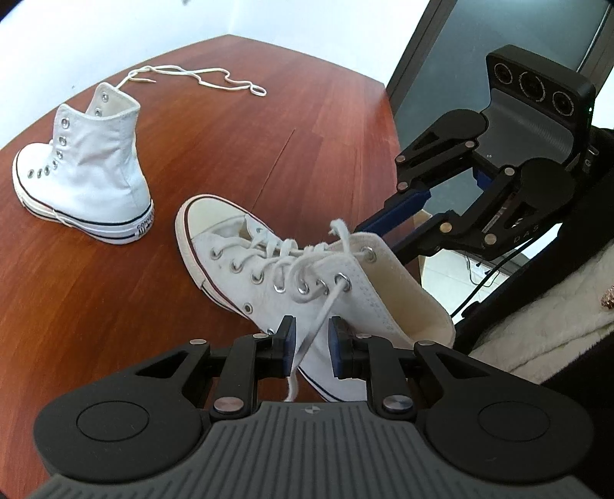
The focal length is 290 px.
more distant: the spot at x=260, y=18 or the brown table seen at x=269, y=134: the spot at x=260, y=18
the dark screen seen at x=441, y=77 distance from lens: 104 cm
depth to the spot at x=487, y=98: 105 cm
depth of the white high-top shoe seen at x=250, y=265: 21 cm
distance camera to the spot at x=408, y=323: 15 cm
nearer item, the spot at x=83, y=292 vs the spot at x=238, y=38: the spot at x=83, y=292
